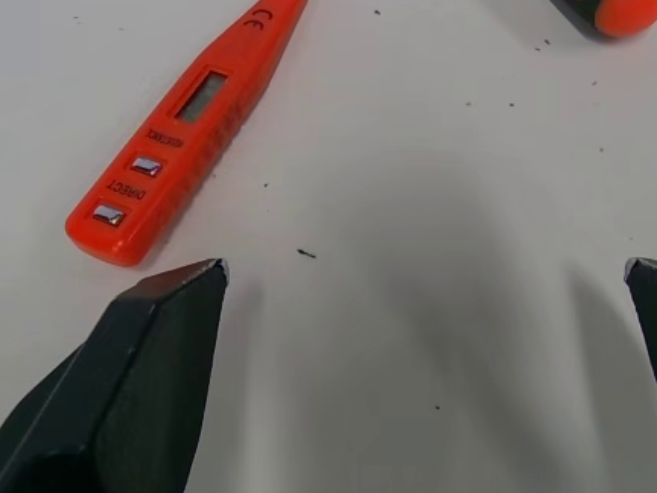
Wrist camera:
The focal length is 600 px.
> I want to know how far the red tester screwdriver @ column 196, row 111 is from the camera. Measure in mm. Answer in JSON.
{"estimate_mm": 140}
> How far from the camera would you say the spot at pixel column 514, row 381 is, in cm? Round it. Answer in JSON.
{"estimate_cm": 12}
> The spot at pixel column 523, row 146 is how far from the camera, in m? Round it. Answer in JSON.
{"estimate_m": 0.14}
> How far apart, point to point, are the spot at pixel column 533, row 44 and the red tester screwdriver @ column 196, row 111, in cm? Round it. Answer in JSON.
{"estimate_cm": 9}
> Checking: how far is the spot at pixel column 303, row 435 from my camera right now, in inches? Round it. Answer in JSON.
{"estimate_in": 5}
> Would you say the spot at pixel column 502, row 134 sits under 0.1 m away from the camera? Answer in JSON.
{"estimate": false}
